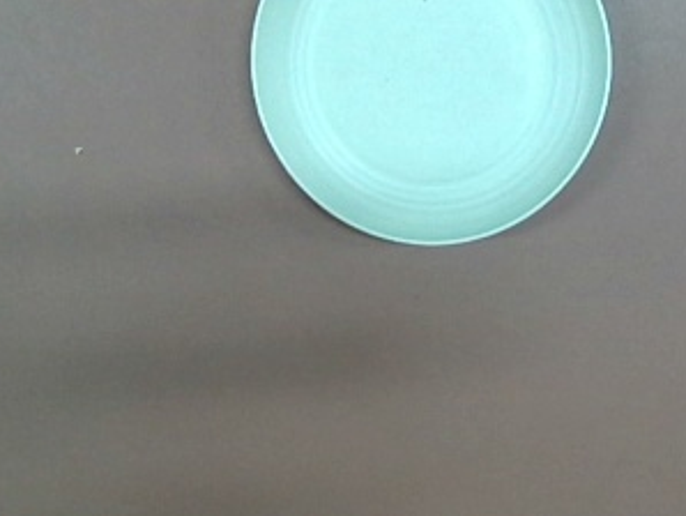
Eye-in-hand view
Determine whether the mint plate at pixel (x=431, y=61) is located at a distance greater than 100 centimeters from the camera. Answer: no
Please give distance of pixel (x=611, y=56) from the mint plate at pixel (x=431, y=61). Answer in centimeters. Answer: 11.6 centimeters
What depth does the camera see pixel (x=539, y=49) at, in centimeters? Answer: 56.0 centimeters
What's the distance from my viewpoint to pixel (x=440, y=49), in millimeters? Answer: 571 millimeters
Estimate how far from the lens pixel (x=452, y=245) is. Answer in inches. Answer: 23.6 inches
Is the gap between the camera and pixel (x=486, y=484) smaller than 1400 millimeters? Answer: yes
